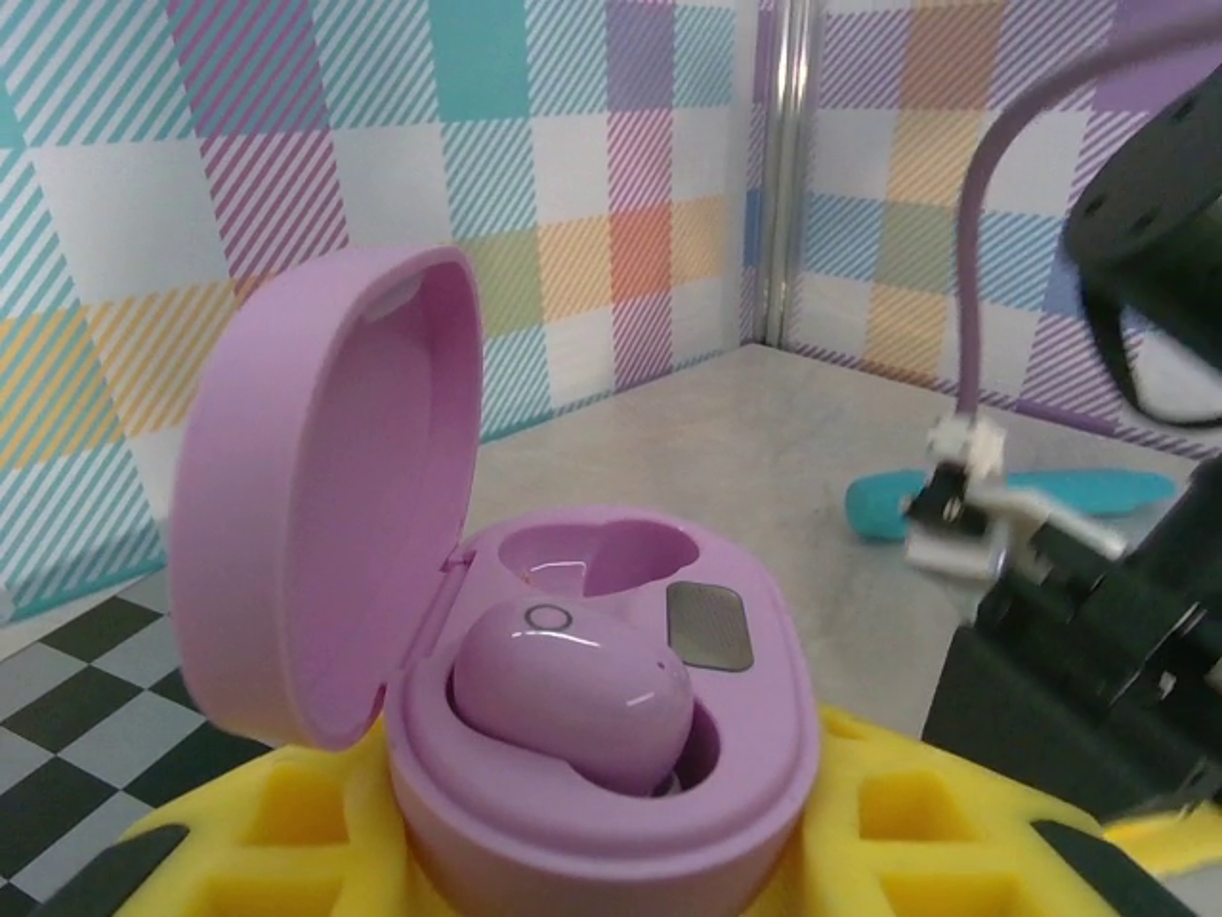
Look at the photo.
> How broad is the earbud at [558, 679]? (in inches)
0.5 inches.
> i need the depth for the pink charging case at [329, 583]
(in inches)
2.9 inches.
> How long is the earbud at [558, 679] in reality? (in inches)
0.8 inches.
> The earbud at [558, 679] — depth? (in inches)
2.4 inches.
